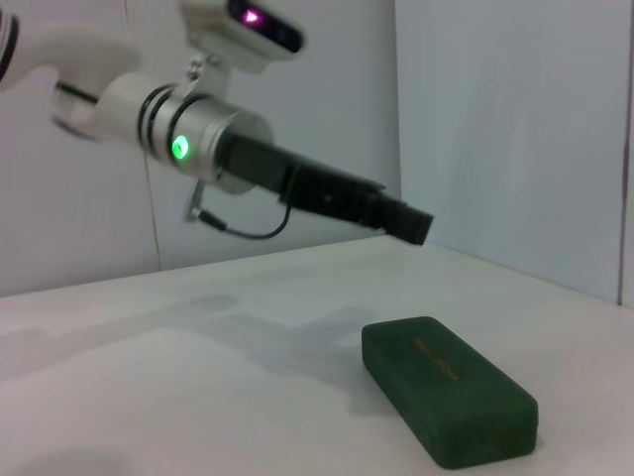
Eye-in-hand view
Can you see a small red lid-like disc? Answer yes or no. no
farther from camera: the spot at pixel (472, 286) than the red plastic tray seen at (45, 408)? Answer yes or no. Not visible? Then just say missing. missing
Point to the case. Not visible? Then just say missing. (452, 392)
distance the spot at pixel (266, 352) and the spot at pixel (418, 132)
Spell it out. forty-three centimetres
